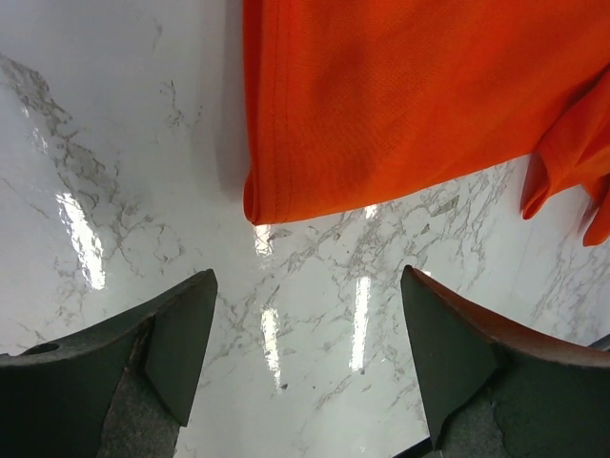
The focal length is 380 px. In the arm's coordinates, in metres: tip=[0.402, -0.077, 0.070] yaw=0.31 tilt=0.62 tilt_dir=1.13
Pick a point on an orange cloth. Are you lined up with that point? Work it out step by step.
Orange cloth: at (379, 100)
Where the gripper would land, going straight down: (257, 221)
Error right in the image: about 0.051 m
Error up in the image: about 0.061 m
Image right, in the arm's axes = (cos(yaw), sin(yaw)) = (cos(0.31), sin(0.31)) = (0.952, 0.305)
Image up, in the arm's axes = (-sin(yaw), cos(yaw)) = (-0.305, 0.952)
Move = error right * image right + error up * image up = 0.051 * (0.952, 0.305) + 0.061 * (-0.305, 0.952) = (0.030, 0.074) m
Goal = tip + move = (0.402, -0.077) + (0.030, 0.074) = (0.432, -0.003) m
Length of the move = sqrt(0.030^2 + 0.074^2) = 0.080 m
Lined up (within 0.02 m)? 0.080 >= 0.02, so no
